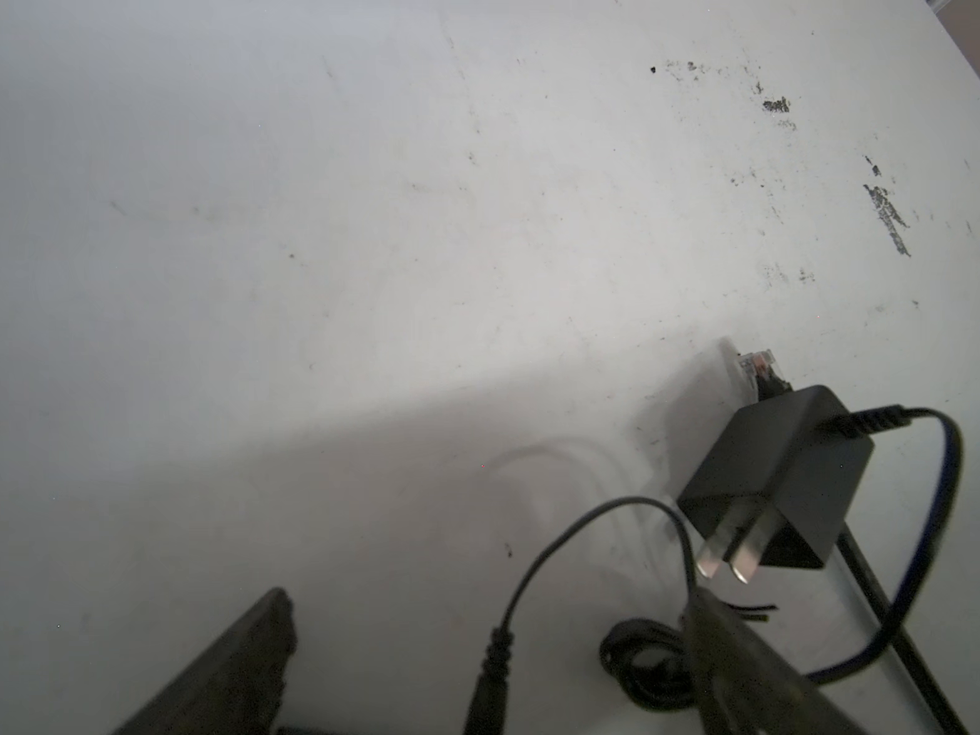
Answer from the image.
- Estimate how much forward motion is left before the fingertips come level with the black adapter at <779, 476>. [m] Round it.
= 0.03
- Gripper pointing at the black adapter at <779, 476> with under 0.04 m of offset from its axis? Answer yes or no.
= no
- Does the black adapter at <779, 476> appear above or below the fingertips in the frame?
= above
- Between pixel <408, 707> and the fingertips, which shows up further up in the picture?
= the fingertips
